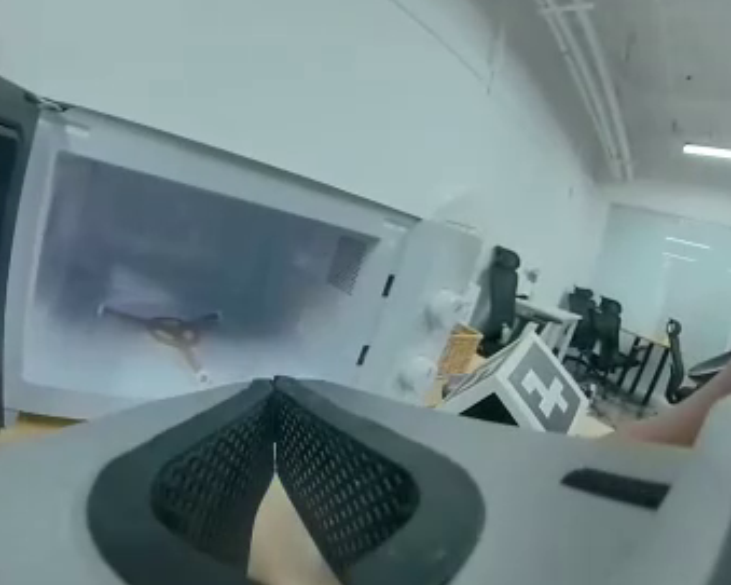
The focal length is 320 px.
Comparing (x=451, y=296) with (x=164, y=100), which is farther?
(x=164, y=100)

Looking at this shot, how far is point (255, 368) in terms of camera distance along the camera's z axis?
0.365 metres

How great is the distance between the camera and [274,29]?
3.100ft

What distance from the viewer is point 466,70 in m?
1.763

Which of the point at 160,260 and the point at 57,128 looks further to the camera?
the point at 160,260

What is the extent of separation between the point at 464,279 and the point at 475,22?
222.6 centimetres

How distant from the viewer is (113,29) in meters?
0.584

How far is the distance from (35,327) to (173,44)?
108.6 cm

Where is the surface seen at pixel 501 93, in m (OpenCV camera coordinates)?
(1.038, -1.314, 2.072)

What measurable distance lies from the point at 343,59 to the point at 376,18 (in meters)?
0.317

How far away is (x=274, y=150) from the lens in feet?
3.733

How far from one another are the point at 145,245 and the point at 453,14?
7.008 feet

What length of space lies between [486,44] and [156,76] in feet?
6.860

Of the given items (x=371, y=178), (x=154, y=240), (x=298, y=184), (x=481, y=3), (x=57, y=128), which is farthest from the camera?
(x=481, y=3)

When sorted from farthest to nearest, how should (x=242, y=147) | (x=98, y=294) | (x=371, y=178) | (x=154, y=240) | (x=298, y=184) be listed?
(x=371, y=178) → (x=242, y=147) → (x=154, y=240) → (x=98, y=294) → (x=298, y=184)

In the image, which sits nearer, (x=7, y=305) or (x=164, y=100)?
(x=7, y=305)

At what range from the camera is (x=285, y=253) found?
43.2 cm

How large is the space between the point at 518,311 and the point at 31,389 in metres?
2.967

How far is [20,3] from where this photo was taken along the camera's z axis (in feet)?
1.133

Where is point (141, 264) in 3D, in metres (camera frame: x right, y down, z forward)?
(-0.326, -0.029, 0.406)

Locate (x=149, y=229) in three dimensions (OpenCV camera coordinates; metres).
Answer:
(-0.309, -0.082, 0.397)

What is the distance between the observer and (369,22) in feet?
3.984

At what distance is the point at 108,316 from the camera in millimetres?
306
